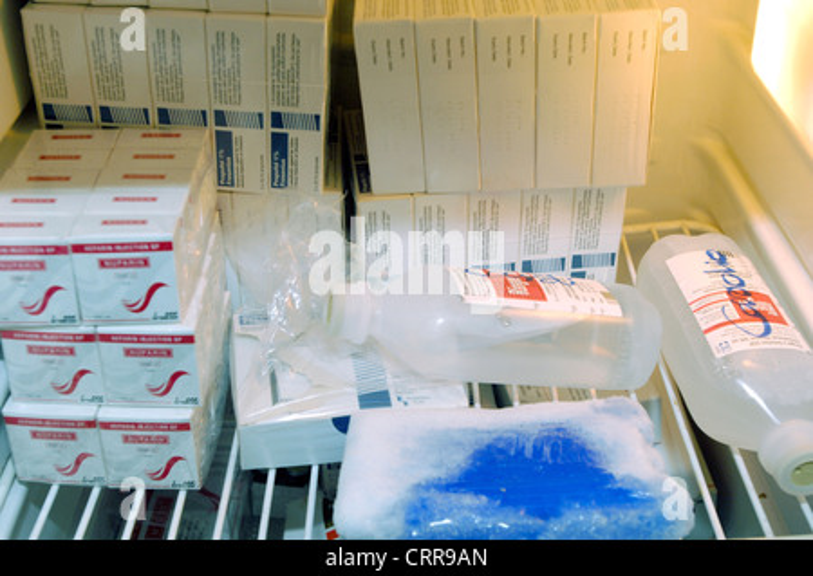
Operator: How far off is the white cardboard box at (239, 100) from whoever took this picture?
A. 34 inches
B. 65 inches
C. 17 inches
Robot: A
Operator: Along the viewing direction, how far away is the spot at (168, 434)?
A. 83 inches
B. 20 inches
C. 52 inches
D. 32 inches
Robot: D
Operator: Work out how far the white cardboard box at (239, 100) is from the white bottle cap at (349, 315).
A. 3 inches
B. 6 inches
Robot: B
Operator: Give me the depth of the medication box at (297, 102).
A. 33 inches
B. 65 inches
Robot: A
